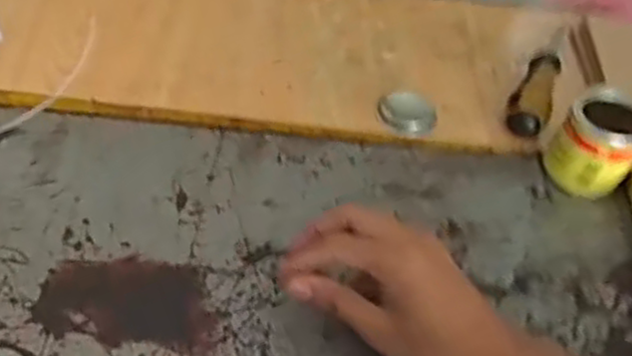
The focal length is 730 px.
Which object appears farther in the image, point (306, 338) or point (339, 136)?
point (339, 136)

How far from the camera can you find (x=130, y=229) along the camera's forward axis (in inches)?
19.67

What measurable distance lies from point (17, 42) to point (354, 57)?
292mm

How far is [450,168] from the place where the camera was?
59.2cm

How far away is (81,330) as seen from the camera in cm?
43.7

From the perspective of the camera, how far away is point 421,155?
59.7 cm

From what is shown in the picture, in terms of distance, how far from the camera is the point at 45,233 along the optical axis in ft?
1.590

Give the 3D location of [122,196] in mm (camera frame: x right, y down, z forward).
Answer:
(-142, 14, 521)

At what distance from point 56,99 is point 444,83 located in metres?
0.320

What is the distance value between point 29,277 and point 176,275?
97 mm

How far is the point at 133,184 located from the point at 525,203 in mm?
293

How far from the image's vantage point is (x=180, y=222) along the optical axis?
1.672ft

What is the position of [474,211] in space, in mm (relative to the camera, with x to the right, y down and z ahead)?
(114, 25, 565)

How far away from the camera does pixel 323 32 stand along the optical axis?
678mm

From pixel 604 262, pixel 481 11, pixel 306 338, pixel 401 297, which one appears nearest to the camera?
pixel 401 297

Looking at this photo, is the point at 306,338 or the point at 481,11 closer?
the point at 306,338

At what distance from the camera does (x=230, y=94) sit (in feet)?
2.000

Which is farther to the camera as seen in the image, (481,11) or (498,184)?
(481,11)

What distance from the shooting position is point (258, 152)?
0.571m

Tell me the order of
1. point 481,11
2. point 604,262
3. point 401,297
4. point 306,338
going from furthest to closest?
point 481,11, point 604,262, point 306,338, point 401,297

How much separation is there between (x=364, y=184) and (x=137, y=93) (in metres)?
0.200

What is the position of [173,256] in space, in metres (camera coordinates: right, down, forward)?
(-0.097, 0.054, 0.490)

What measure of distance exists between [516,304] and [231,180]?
0.214 meters
